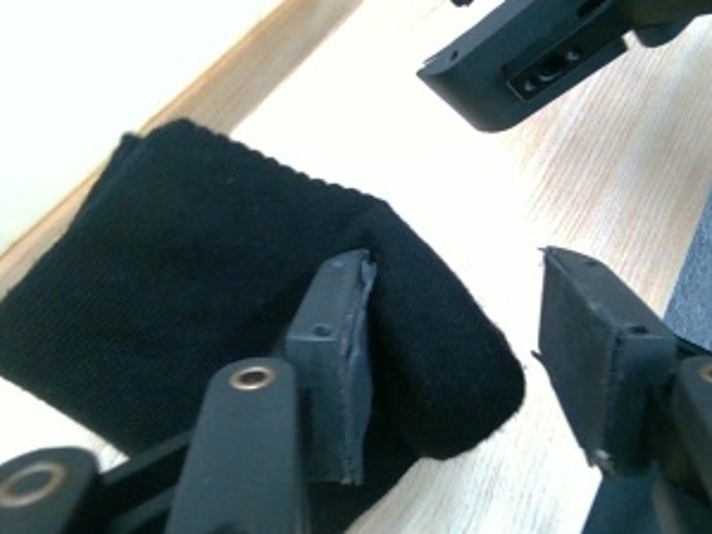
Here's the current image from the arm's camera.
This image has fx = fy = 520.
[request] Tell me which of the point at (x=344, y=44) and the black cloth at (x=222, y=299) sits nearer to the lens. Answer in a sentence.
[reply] Of the point at (x=344, y=44) and the black cloth at (x=222, y=299), the shallower in depth is the black cloth at (x=222, y=299).
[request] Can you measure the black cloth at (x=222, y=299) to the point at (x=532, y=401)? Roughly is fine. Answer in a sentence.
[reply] The black cloth at (x=222, y=299) and the point at (x=532, y=401) are 10 cm apart.
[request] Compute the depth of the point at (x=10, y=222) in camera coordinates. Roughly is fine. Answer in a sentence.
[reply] The scene depth at the point at (x=10, y=222) is 15 cm.
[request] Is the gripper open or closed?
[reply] It's open.
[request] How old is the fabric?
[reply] Can't tell from the photo.
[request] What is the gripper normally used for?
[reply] Grasping and holding objects.
